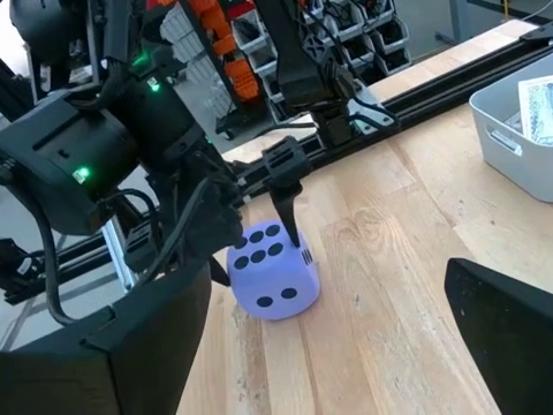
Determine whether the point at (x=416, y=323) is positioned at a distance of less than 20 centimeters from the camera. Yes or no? no
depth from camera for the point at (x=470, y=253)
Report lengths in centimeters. approximately 36.6 centimeters
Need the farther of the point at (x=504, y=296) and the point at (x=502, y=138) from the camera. the point at (x=502, y=138)
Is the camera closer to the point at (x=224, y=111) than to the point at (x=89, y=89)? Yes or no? no
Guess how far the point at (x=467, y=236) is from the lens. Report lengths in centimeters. approximately 38.2 centimeters
